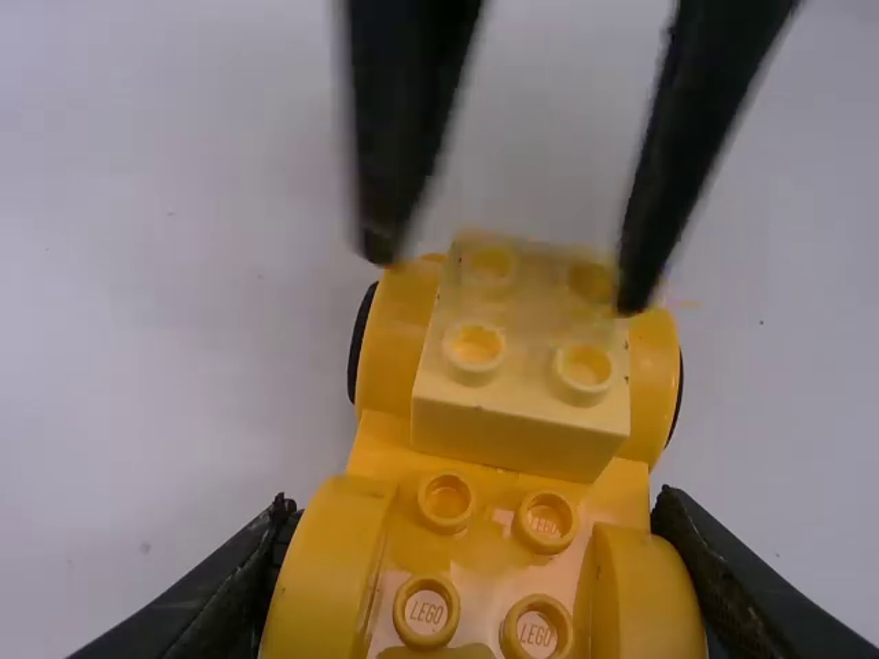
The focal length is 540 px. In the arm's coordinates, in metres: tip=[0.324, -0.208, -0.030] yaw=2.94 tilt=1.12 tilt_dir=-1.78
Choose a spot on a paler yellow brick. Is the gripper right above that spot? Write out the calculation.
Paler yellow brick: at (521, 440)
Spot straight below the gripper: (453, 529)
Error right in the picture: about 0.010 m
Error up in the picture: about 0.007 m
Picture right, in the arm's axes = (cos(yaw), sin(yaw)) = (cos(2.94), sin(2.94)) = (-0.980, 0.200)
Picture up, in the arm's axes = (-sin(yaw), cos(yaw)) = (-0.200, -0.980)
Move = error right * picture right + error up * picture up = 0.010 * (-0.980, 0.200) + 0.007 * (-0.200, -0.980) = (-0.011, -0.005) m
New position = tip + move = (0.324, -0.208) + (-0.011, -0.005) = (0.313, -0.213) m
Distance to move = sqrt((-0.011)^2 + (-0.005)^2) = 0.012 m
Lined up (within 0.02 m)? 0.012 < 0.02, so yes
